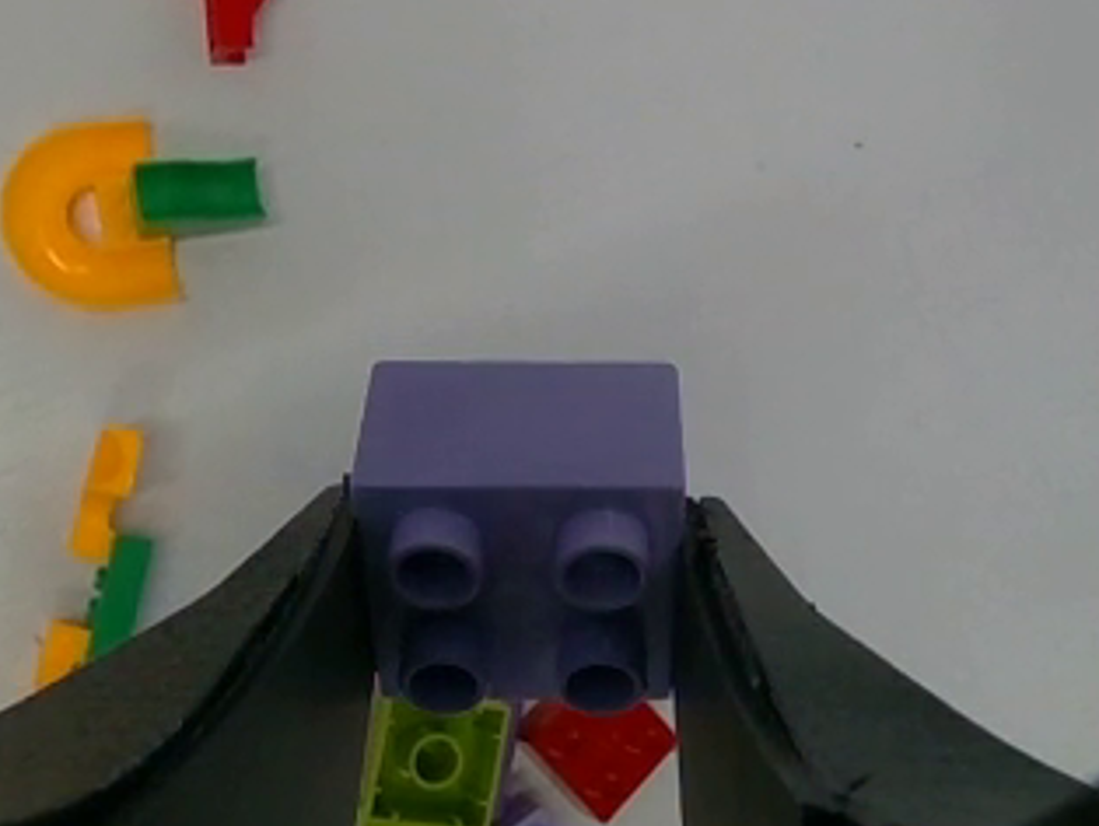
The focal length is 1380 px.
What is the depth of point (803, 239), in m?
0.429
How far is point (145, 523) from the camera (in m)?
0.348
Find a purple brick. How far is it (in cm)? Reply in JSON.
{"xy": [519, 488], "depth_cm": 12.7}
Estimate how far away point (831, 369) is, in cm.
42.8
